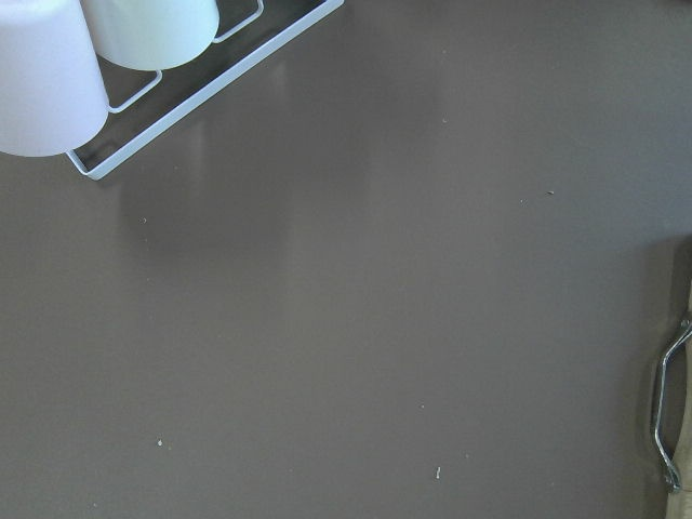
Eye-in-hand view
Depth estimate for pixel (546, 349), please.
Around 0.342 m.
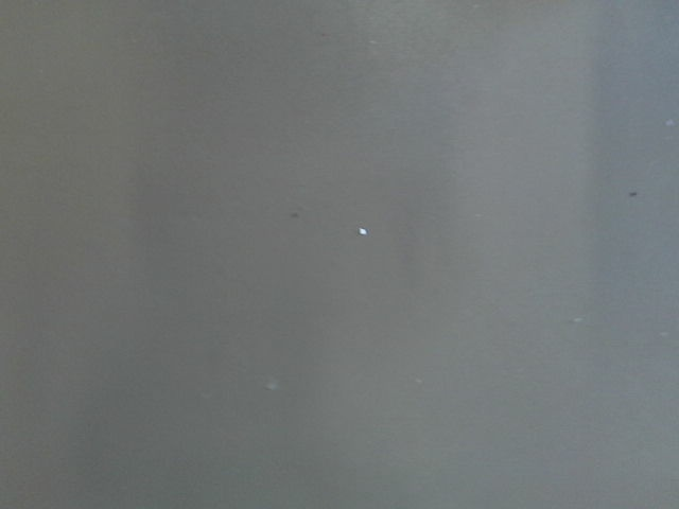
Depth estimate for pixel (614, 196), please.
Around 0.262 m.
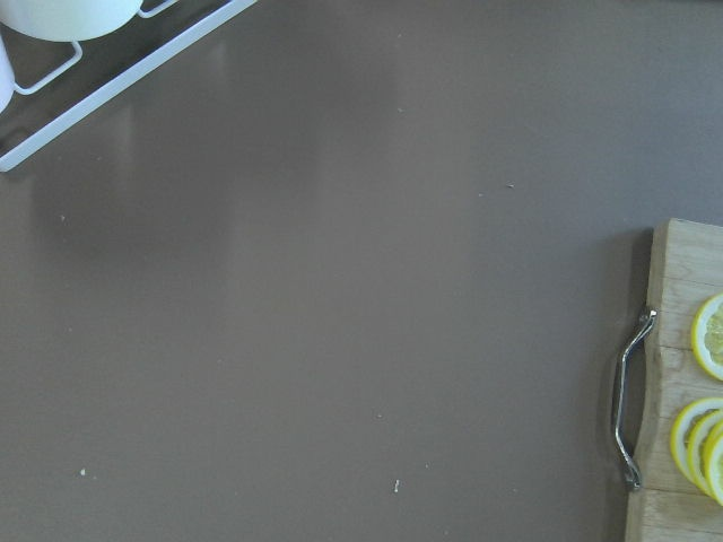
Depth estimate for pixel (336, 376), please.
Around 0.329 m.
